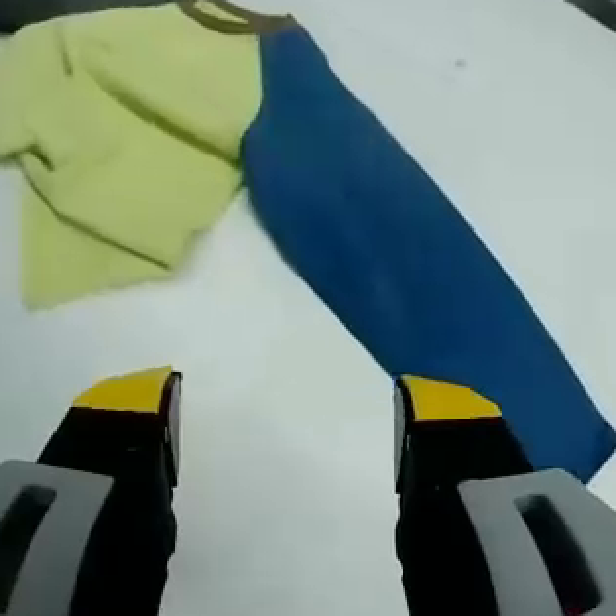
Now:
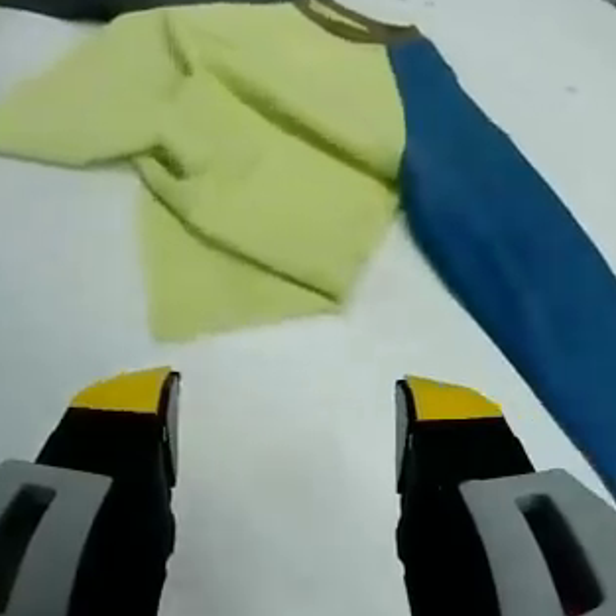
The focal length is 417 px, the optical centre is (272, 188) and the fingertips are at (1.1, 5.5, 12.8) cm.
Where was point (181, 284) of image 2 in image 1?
[47, 262]
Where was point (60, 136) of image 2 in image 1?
out of view
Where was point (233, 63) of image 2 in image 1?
[108, 65]
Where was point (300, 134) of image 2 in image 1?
[160, 125]
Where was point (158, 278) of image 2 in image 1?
[30, 257]
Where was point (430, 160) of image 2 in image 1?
[276, 140]
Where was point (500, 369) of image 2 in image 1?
[334, 331]
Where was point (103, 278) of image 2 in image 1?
out of view
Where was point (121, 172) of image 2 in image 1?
[9, 168]
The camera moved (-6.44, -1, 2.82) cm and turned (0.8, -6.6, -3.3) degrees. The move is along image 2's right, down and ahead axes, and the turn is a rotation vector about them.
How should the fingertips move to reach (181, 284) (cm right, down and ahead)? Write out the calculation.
In image 1: (47, 262)
Lens distortion: too large to triangulate
Depth ≈ 20.7 cm
Right of the camera ≈ -4.7 cm
Down from the camera ≈ 5.0 cm
Offset = (right, down, depth) − fingertips = (-4.7, 5.0, 20.7) − (1.1, 5.5, 12.8) = (-5.8, -0.5, 7.9) cm
Would closing now pinch that exact spot? no
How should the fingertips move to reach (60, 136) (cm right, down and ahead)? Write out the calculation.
In image 1: out of view, so can't triangulate
Depth ≈ 27.6 cm
Right of the camera ≈ -15.6 cm
Down from the camera ≈ -3.8 cm
Offset = (right, down, depth) − fingertips = (-15.6, -3.8, 27.6) − (1.1, 5.5, 12.8) = (-16.7, -9.3, 14.8) cm
Would closing now pinch that exact spot? no
